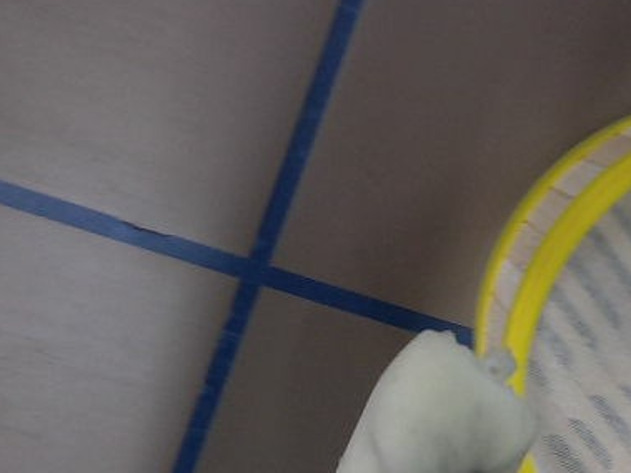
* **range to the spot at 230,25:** 13.0 inches
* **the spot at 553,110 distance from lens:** 13.3 inches
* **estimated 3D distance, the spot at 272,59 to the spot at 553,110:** 5.0 inches
